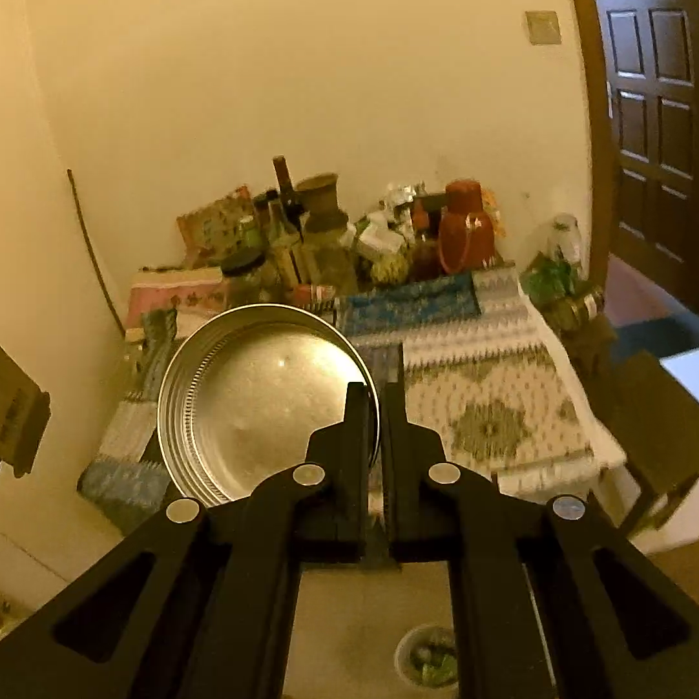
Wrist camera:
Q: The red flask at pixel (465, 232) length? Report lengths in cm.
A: The true length of the red flask at pixel (465, 232), not its pixel size, is 15.7 centimeters.
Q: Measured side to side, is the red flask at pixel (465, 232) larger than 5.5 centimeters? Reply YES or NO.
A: YES
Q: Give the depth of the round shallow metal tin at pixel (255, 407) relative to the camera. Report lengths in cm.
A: The round shallow metal tin at pixel (255, 407) lies at roughly 14.0 centimeters from the camera.
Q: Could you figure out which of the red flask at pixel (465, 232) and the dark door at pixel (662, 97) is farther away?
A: Of the two, the red flask at pixel (465, 232) and the dark door at pixel (662, 97), the farther is the dark door.
